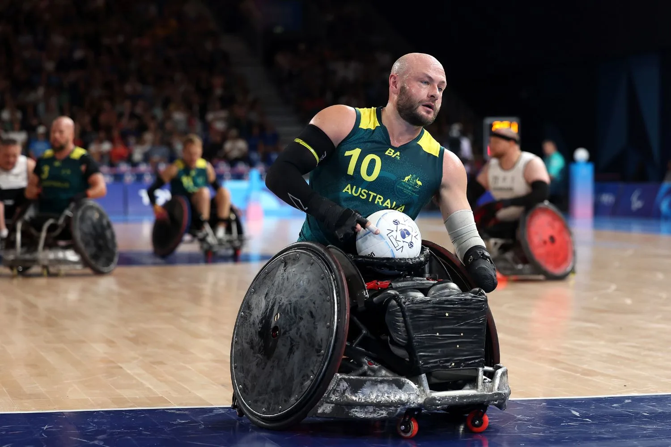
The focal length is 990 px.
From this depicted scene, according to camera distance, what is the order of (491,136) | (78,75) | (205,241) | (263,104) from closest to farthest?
(491,136)
(205,241)
(78,75)
(263,104)

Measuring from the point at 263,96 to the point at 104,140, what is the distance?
7620mm

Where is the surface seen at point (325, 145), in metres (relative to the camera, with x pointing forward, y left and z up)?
(4.42, 0.04, 0.35)

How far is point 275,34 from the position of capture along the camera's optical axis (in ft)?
101

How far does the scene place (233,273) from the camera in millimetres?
11164

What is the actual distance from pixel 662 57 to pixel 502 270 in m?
14.6

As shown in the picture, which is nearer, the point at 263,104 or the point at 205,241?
the point at 205,241

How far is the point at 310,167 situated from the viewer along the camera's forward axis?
4379 millimetres

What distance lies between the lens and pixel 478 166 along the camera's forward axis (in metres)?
25.5

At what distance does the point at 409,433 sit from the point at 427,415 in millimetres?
518

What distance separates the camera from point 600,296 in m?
9.21

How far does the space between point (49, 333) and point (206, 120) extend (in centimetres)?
1787

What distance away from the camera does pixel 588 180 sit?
75.0 feet

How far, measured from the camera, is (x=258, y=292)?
4.35 meters

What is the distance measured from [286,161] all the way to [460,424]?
1365 millimetres

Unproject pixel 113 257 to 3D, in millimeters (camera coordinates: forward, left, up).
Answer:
(10961, 2452, -379)

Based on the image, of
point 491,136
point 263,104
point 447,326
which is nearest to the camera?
point 447,326

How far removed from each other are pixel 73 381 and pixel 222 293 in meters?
4.05

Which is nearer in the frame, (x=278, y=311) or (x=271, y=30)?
(x=278, y=311)

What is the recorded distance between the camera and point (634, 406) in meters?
4.70

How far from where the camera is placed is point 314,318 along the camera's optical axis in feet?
13.0

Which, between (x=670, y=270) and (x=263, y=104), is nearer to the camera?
(x=670, y=270)

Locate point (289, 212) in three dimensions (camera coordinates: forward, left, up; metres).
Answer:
(24.44, 1.14, 0.27)
